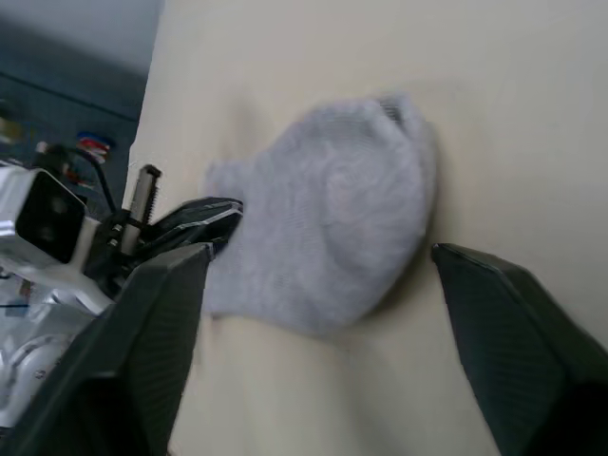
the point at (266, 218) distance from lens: 7.5in
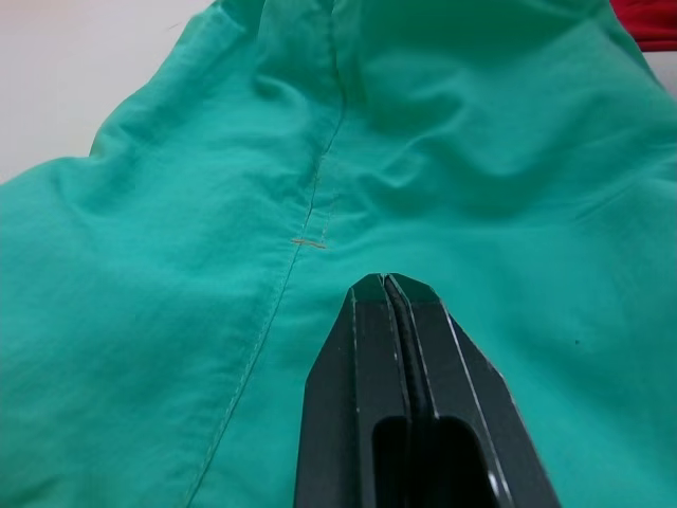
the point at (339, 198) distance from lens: 5.1in
